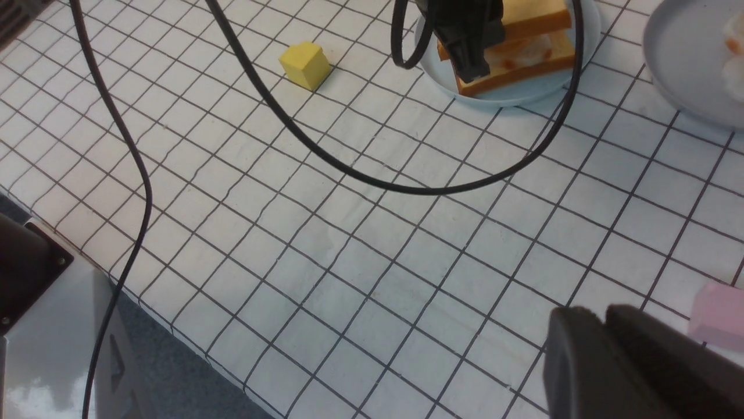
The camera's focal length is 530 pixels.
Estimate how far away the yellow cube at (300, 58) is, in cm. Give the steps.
Real span ~ 4.9 cm
Edges: (288, 48), (323, 79)
Span in the image = sqrt((323 - 288)**2 + (79 - 48)**2) = 47 px
Depth = focal length * real span / span in the image = 530 * 4.9 / 47 = 55.3 cm
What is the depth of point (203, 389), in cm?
123.2
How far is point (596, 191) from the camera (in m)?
0.466
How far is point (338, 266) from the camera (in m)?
0.482
